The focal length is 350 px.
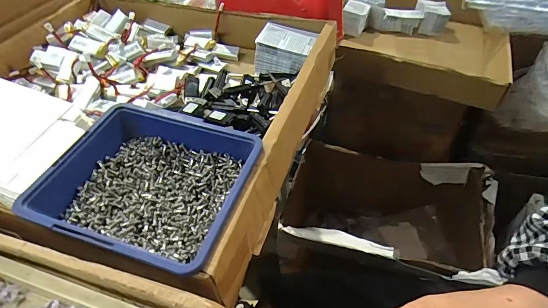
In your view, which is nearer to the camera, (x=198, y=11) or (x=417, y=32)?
(x=198, y=11)

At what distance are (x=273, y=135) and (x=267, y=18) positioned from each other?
230 millimetres

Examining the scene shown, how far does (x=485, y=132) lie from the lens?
764mm

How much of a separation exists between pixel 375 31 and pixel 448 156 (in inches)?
14.08

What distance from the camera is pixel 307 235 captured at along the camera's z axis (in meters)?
0.702

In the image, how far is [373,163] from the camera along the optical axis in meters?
0.869

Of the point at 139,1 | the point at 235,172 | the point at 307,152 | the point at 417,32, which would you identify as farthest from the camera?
the point at 307,152

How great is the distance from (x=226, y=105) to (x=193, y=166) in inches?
3.82

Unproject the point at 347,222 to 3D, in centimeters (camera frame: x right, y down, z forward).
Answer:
(21.9, 20.2, 103.0)

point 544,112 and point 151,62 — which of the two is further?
point 544,112

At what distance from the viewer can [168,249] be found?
9.17 inches

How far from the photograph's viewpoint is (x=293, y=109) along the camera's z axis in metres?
0.318

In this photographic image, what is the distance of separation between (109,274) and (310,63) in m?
0.263

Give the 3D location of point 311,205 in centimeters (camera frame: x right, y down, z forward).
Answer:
(11.9, 16.2, 110.0)

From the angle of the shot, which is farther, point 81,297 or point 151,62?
point 151,62

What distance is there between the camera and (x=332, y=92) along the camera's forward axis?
2.845ft

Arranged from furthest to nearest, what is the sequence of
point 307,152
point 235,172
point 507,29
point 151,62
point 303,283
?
point 307,152, point 507,29, point 303,283, point 151,62, point 235,172

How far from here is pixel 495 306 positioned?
22.4 cm

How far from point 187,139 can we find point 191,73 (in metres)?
0.165

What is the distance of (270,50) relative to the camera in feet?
1.360

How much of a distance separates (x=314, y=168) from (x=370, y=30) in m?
0.383

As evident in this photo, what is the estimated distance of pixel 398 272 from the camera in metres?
0.702

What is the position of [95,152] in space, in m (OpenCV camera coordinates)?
(-0.146, -0.001, 0.284)
